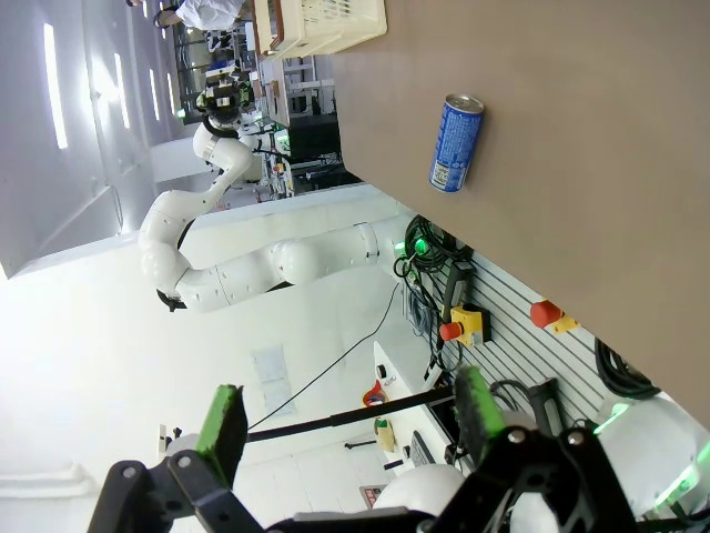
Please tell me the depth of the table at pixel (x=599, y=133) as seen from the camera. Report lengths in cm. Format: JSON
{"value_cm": 31.1}
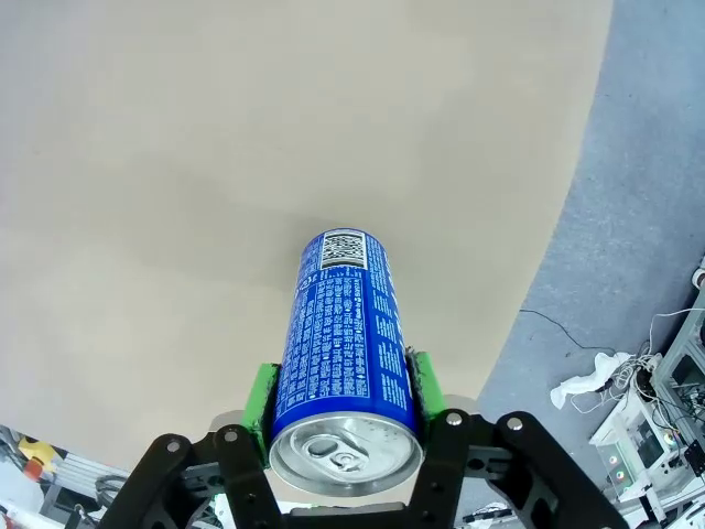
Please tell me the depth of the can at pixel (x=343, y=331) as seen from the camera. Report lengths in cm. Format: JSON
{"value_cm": 14.5}
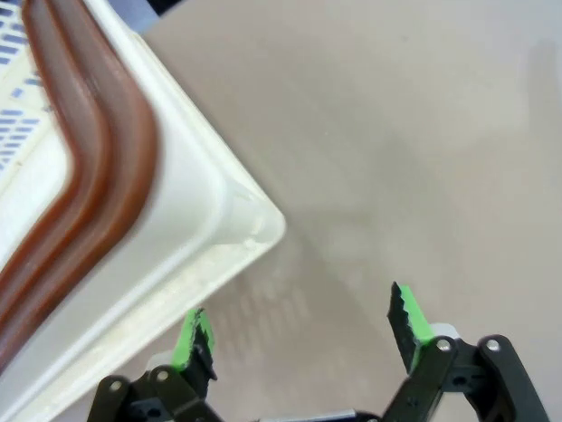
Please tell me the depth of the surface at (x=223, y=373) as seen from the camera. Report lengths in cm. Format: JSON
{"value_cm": 23.9}
